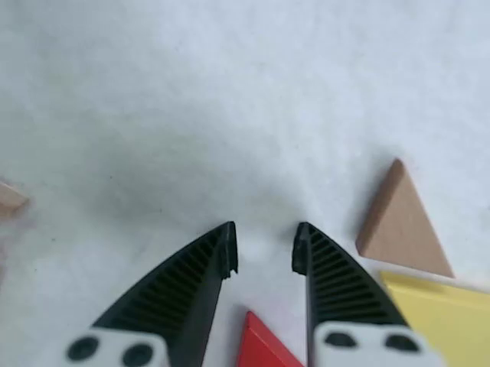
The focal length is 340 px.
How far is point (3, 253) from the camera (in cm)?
13.4
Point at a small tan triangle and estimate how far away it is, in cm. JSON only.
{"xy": [396, 235], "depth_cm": 11.0}
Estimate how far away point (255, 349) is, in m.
0.139
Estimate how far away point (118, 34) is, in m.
0.097
